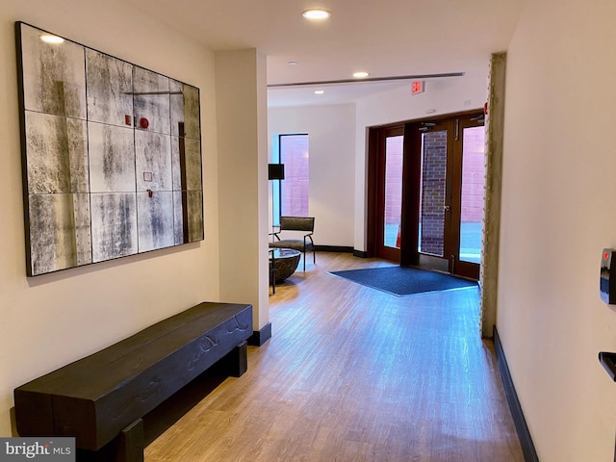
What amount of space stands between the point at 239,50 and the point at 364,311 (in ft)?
9.55

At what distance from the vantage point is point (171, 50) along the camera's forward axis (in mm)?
3299

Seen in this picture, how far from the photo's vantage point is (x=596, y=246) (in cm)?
138

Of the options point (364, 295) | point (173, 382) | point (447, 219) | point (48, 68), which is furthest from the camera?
point (447, 219)

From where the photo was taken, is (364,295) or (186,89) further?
(364,295)

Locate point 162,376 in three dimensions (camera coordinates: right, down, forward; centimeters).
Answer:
(-79, 79, 253)

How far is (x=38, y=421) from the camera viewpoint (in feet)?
6.88

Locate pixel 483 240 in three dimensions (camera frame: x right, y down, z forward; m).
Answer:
(1.56, 0.08, 4.15)

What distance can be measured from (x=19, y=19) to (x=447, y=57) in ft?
10.7

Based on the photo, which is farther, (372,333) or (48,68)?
(372,333)

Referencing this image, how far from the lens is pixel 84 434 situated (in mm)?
2057

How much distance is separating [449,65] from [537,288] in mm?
2865

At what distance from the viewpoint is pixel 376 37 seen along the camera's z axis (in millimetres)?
3516

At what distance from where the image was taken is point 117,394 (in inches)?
85.4

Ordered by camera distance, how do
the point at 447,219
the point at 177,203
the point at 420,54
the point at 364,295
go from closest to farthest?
1. the point at 177,203
2. the point at 420,54
3. the point at 364,295
4. the point at 447,219

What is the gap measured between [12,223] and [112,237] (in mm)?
613

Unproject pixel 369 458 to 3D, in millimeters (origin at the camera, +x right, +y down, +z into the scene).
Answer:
(312, 1162, 2389)

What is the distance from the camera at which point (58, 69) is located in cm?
230

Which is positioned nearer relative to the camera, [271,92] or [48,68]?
[48,68]

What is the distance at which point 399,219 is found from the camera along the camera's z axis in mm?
7688

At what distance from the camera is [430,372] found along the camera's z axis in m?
3.45

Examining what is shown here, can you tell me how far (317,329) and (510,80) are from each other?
8.84ft

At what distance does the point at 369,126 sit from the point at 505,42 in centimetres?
434
